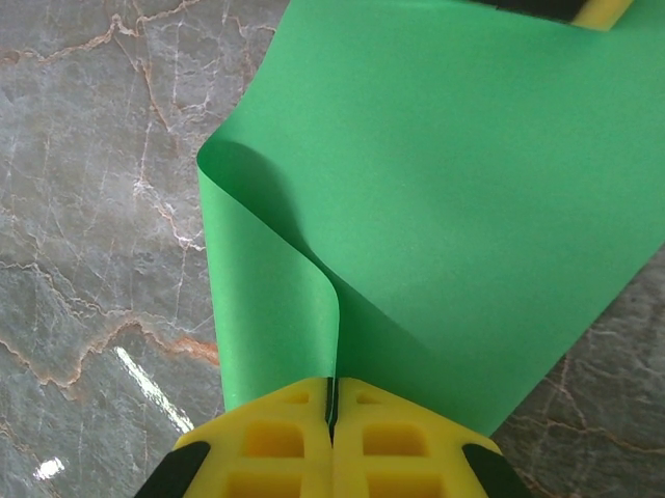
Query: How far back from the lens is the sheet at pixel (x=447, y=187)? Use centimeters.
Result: 8.2 centimeters
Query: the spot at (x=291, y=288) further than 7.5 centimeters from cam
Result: yes
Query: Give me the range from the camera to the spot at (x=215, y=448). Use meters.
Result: 0.061 meters
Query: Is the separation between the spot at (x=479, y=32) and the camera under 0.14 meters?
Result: yes
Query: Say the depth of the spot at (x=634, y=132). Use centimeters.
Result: 6.8 centimeters
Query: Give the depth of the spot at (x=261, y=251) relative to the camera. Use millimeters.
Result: 98 millimeters
